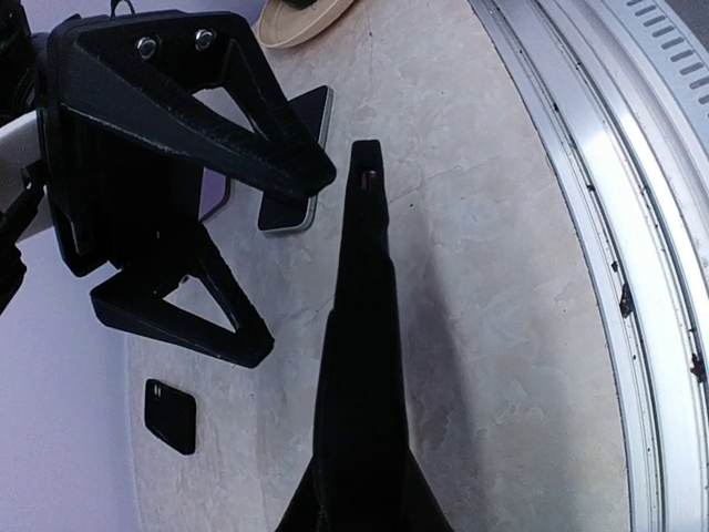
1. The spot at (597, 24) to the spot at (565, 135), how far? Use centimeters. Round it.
9 cm.
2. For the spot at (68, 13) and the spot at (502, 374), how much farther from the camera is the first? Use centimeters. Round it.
26 cm.
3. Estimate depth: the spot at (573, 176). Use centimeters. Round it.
20 cm.
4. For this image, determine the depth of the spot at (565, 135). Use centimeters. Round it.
20 cm.
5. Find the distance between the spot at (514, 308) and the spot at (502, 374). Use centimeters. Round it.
4 cm.
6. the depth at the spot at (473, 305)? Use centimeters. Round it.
22 cm.
